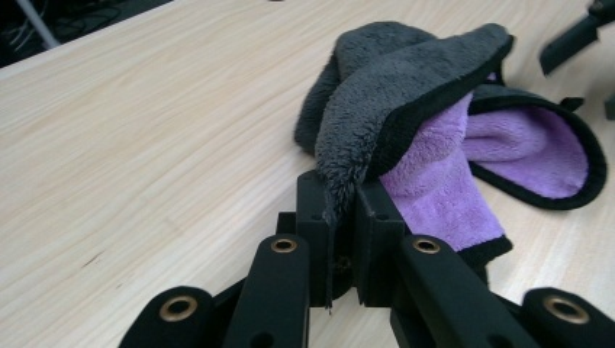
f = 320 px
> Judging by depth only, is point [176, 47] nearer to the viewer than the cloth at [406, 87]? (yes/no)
no
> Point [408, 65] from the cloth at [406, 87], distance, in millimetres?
18mm
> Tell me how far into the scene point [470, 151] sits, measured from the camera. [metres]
0.217m
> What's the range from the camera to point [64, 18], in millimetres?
1824mm
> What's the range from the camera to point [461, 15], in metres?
0.364m
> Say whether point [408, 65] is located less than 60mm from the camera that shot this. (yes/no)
no
